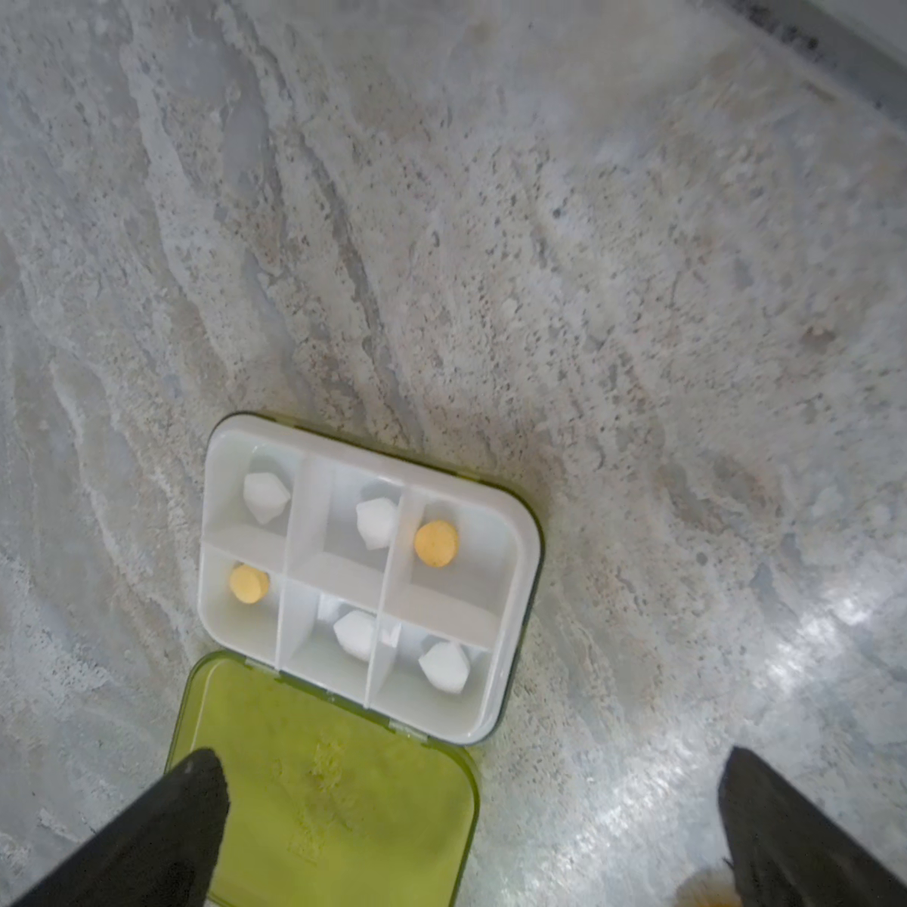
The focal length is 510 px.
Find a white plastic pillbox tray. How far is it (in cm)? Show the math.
Pixel: (463, 602)
Opposite edges: (202, 534), (521, 629)
Size in the image = sqrt((521 - 202)^2 + (629 - 534)^2) = 333 px
Physical size ≈ 9.8 cm
Distance from the camera = focal length * physical size / size in the image = 510 * 9.8 / 333 = 15.0 cm
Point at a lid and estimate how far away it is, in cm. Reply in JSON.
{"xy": [357, 801], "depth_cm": 17.1}
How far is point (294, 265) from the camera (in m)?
0.147
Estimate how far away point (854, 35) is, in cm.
10.5
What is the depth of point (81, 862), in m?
0.067
